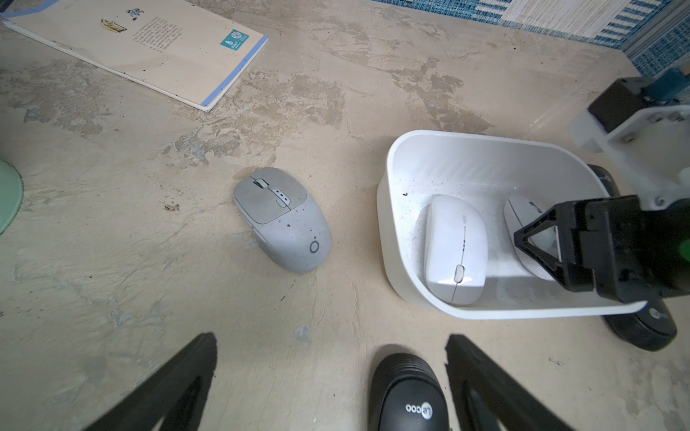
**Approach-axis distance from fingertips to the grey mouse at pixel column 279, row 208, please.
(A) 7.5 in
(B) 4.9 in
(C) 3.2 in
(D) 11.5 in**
B

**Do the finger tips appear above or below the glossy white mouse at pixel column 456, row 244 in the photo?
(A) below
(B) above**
A

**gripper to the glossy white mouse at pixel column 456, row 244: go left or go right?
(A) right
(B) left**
A

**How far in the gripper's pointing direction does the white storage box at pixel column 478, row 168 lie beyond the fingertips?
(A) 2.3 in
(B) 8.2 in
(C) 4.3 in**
B

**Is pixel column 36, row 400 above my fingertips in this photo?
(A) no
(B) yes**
A

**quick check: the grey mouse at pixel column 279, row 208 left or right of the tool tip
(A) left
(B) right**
A

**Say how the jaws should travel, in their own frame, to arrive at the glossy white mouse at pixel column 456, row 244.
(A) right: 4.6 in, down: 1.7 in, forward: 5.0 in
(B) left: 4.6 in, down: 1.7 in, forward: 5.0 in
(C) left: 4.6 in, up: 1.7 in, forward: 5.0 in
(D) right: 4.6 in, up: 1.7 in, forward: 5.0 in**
A

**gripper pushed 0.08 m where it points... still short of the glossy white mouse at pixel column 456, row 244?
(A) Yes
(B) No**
A

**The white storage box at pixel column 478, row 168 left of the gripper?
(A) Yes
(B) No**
B

